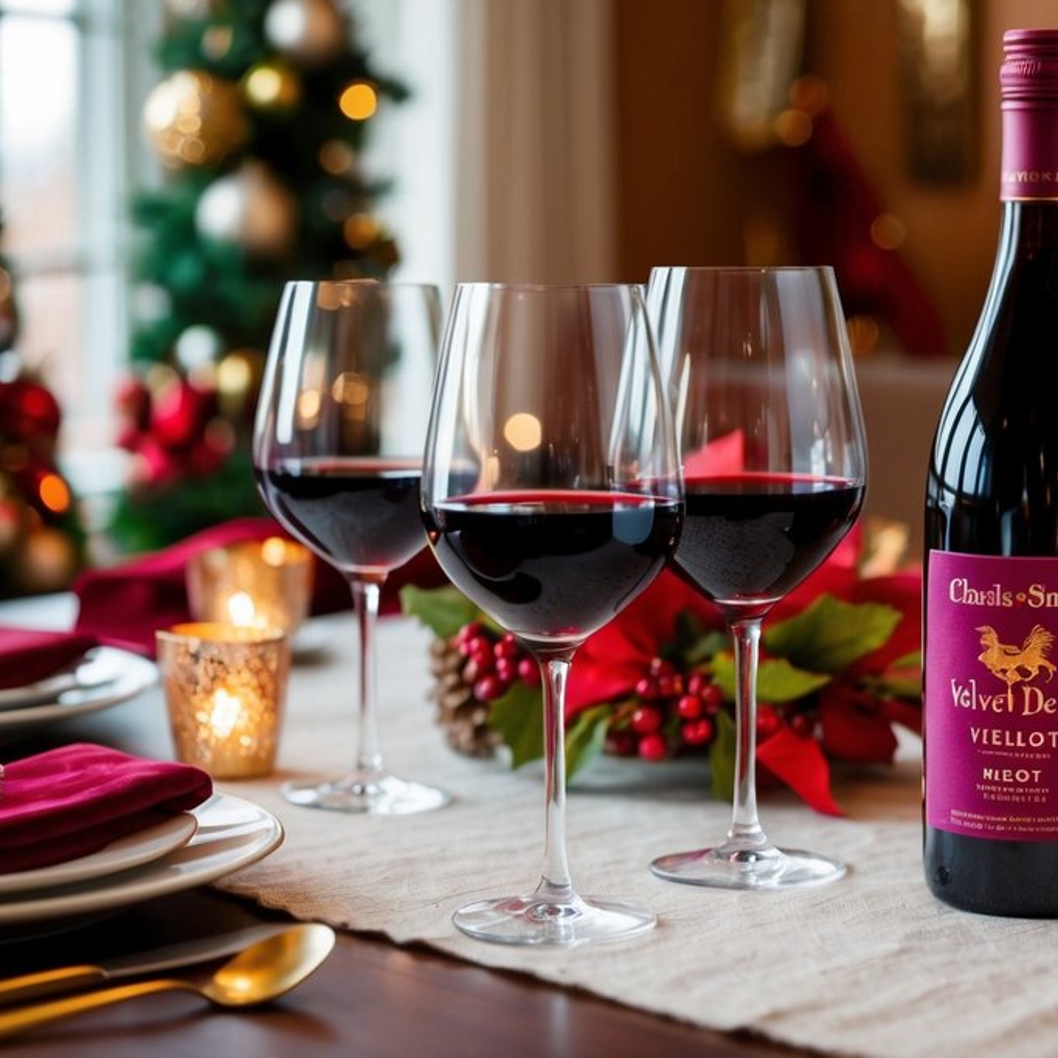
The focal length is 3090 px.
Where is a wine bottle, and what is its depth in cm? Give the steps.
Pixel: (1037, 549)
Opposite edges: (1030, 916), (1049, 34)
Apparent span = sqrt((1049 - 1030)^2 + (916 - 34)^2) = 882 px
Actual span ≈ 31.0 cm
Depth = focal length * actual span / apparent span = 3090 * 31.0 / 882 = 108.6 cm
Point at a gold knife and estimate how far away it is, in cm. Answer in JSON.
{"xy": [14, 987], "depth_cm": 96.3}
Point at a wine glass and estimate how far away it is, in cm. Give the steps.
Pixel: (553, 522)
Opposite edges: (546, 286), (553, 943)
Apparent span = sqrt((553 - 546)^2 + (943 - 286)^2) = 657 px
Actual span ≈ 22.3 cm
Depth = focal length * actual span / apparent span = 3090 * 22.3 / 657 = 104.9 cm
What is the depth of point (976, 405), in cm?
112.5
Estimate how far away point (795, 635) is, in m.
1.278
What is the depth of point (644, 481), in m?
1.047
